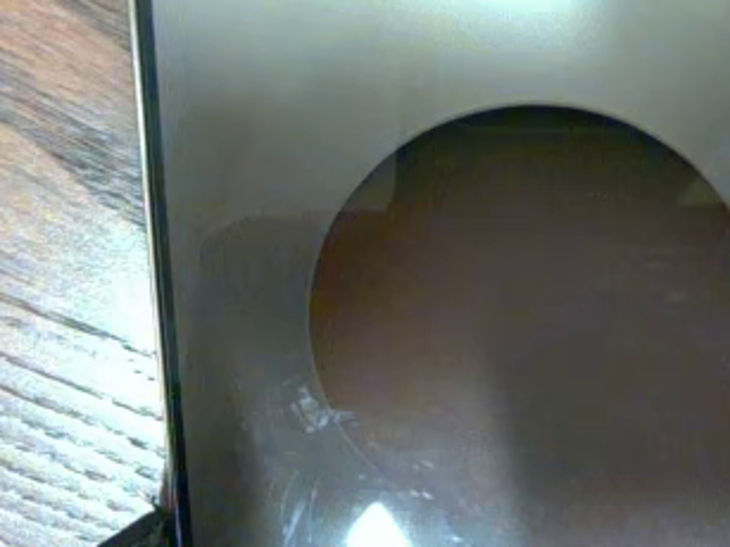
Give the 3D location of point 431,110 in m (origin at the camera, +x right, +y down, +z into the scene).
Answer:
(0.006, -0.015, 0.071)

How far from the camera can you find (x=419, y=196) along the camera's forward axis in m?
0.074

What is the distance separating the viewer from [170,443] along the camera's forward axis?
88 mm

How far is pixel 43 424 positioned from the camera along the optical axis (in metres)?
0.098

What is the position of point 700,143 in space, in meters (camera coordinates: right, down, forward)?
(0.031, -0.012, 0.069)

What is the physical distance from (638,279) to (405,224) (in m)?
0.023

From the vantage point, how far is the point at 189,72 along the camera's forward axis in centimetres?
7.4

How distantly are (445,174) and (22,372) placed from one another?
0.056 m

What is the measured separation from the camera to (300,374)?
8.1 centimetres

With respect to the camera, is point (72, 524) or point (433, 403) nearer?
point (433, 403)

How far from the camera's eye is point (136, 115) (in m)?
0.085

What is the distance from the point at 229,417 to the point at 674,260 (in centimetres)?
4.9

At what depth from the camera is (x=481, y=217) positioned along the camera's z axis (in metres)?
0.074

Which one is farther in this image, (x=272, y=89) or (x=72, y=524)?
(x=72, y=524)

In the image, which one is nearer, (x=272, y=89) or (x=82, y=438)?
(x=272, y=89)

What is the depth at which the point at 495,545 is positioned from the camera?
8.4 cm

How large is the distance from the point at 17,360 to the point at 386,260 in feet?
0.155

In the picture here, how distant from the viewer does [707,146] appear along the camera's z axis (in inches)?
2.70

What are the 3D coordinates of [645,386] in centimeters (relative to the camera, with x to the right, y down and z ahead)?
(2.9, 1.2, 7.6)

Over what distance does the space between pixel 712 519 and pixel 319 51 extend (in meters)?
0.063
